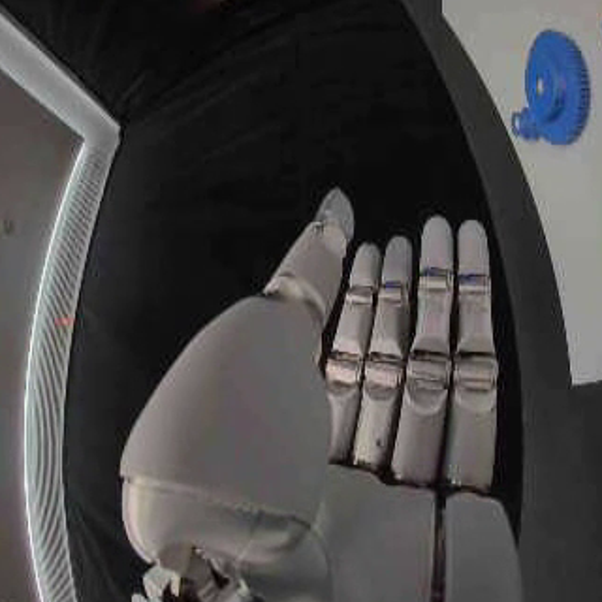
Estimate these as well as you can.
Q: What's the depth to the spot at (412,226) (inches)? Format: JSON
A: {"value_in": 20.1}
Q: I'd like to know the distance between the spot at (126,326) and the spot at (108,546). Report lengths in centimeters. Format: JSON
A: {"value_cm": 74.9}
